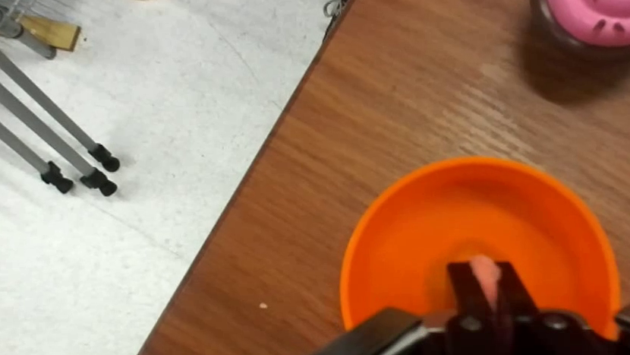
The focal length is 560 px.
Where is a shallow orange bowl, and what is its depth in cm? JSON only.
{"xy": [474, 206], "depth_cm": 20.1}
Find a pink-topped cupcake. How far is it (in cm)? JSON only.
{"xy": [605, 8], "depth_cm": 17.8}
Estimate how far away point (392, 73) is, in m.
0.228
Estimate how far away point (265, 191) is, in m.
0.225
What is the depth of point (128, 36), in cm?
108.3
